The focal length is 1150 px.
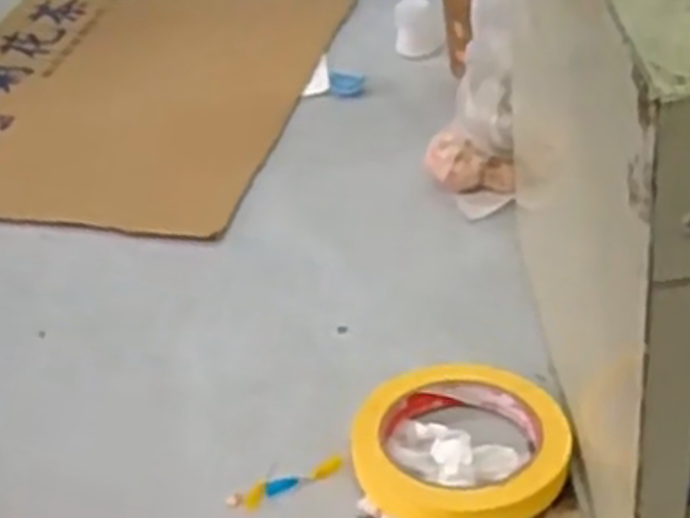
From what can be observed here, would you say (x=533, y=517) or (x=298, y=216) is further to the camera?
(x=298, y=216)

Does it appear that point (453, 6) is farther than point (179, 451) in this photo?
Yes

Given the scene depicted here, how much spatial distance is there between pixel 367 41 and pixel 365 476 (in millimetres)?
445

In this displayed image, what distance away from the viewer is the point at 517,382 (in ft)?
1.95

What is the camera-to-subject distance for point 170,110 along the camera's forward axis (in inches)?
34.28

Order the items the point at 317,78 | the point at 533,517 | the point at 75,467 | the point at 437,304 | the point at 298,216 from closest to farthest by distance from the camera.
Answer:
the point at 533,517, the point at 75,467, the point at 437,304, the point at 298,216, the point at 317,78

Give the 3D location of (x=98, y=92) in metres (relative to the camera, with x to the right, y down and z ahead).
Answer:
(-0.193, -0.130, 0.905)

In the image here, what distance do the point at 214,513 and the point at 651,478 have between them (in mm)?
239

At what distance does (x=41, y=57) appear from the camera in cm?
95.4

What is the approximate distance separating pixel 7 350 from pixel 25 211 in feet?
0.49

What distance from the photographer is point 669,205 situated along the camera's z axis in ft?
1.14

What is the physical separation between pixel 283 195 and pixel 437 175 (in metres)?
0.11

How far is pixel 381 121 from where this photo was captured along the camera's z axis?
831 millimetres

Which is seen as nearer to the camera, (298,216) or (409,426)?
(409,426)

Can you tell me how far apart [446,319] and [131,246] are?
0.22 meters

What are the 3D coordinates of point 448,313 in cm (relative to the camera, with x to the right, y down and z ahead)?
(6.1, 3.2, 67.2)

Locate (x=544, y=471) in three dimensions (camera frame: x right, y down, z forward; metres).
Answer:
(0.096, 0.102, 0.555)

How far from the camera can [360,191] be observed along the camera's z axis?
0.77 metres

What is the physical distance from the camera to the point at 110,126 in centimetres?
86.7

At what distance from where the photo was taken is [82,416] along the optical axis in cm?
64.1

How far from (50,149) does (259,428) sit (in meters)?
0.34

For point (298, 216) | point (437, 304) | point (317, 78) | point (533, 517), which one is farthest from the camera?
point (317, 78)

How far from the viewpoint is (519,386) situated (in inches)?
23.35
